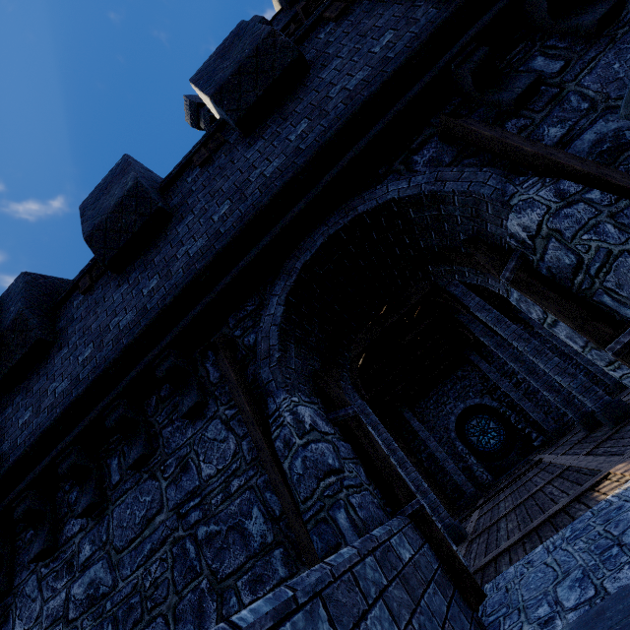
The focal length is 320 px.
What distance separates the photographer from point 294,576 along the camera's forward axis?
2711 millimetres

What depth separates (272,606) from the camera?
125 centimetres

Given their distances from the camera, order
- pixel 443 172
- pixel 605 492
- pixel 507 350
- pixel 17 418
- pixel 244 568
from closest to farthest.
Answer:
pixel 244 568, pixel 443 172, pixel 605 492, pixel 17 418, pixel 507 350

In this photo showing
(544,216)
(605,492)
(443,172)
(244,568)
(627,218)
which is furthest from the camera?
(605,492)

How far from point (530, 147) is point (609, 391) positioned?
1879cm

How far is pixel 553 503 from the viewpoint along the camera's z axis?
490 centimetres

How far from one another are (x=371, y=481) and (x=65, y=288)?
254 inches

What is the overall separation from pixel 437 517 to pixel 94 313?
28.8ft

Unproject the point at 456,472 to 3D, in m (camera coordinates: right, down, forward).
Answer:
(6.80, 7.60, 15.16)

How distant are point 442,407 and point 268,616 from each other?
1991cm

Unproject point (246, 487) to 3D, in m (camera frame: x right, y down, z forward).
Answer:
(-0.70, 1.77, 3.23)

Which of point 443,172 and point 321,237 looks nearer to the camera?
point 443,172

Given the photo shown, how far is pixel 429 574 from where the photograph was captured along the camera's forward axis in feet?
8.30

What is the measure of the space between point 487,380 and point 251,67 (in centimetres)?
1910

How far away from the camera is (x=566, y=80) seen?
316 cm

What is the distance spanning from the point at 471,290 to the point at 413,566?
28.0 feet

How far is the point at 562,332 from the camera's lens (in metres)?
3.97

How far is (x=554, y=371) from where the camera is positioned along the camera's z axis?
777cm

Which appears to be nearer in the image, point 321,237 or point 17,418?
point 321,237

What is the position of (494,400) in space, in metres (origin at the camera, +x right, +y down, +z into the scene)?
(10.17, 4.82, 17.83)

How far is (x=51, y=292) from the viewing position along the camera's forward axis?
20.0 feet

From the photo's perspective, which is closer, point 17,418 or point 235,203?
point 235,203

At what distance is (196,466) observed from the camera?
11.9 ft
